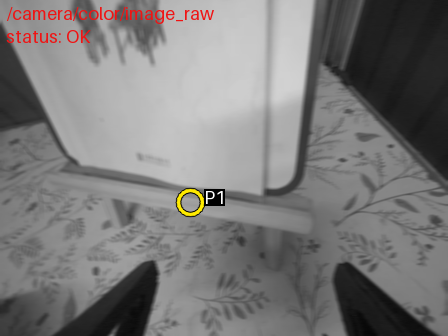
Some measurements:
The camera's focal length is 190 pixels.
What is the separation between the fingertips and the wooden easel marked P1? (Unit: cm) I'd put it at 6.7 centimeters.
